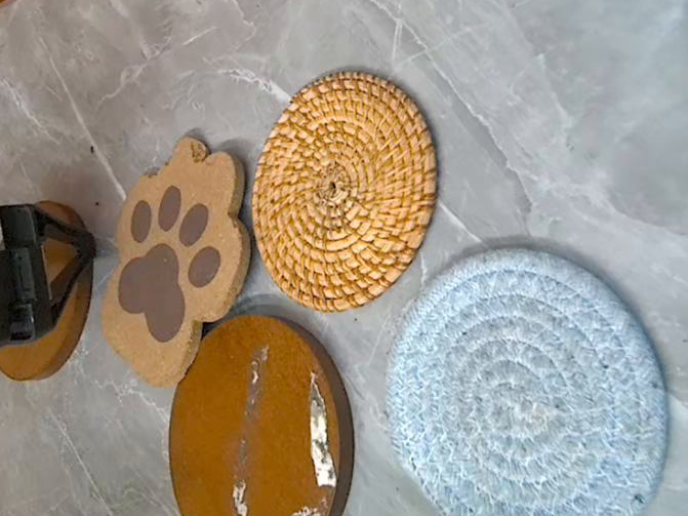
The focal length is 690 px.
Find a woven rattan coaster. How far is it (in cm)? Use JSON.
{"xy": [345, 185], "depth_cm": 32.6}
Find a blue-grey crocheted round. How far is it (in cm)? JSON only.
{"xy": [529, 407], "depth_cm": 25.4}
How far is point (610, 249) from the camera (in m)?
0.25
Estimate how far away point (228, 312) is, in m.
0.34
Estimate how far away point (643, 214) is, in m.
0.25
